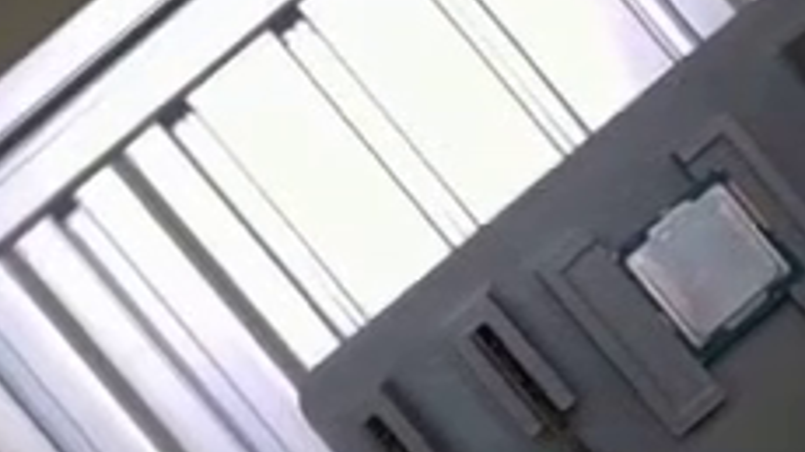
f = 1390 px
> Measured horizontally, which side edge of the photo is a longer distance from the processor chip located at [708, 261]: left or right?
left
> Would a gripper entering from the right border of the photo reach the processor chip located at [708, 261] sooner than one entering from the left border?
yes
